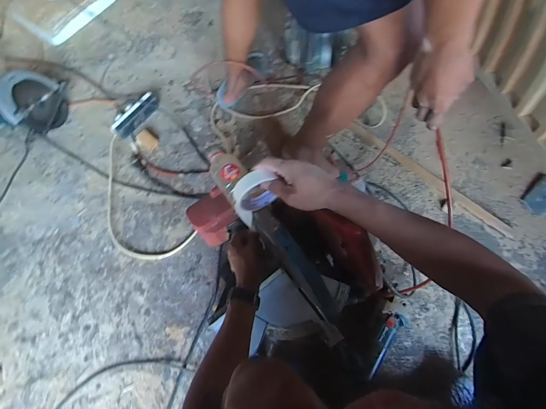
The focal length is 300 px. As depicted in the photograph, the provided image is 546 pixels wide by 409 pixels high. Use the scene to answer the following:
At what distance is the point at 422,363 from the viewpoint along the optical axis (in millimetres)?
718

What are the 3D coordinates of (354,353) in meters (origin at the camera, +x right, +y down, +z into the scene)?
(0.190, 0.348, 0.709)

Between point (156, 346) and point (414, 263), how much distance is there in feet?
2.226

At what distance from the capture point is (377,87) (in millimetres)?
560

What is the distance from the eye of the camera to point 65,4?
4.090 feet

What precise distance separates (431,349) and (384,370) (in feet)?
0.417

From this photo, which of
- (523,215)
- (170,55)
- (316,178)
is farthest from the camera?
(170,55)

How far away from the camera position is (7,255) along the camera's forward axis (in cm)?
90.8

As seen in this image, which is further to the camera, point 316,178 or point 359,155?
point 359,155

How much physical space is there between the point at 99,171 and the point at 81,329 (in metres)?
0.489

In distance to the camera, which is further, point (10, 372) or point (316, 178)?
point (10, 372)

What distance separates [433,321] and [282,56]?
3.331 ft

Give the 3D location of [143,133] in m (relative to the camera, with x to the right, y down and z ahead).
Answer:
(-0.450, -0.244, 1.047)

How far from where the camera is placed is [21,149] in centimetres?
105.0

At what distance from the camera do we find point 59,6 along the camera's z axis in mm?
1240

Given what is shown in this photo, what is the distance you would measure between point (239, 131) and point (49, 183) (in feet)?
2.129

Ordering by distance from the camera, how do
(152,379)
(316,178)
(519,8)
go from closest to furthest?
(316,178) < (519,8) < (152,379)

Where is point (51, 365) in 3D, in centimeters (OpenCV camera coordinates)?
(-57.2, 41.5, 78.1)

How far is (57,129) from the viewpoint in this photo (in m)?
1.072

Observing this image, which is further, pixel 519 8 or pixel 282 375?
pixel 519 8

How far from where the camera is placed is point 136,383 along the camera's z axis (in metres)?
0.754

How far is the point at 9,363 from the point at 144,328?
0.354 meters

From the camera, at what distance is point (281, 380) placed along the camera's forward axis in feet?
1.149
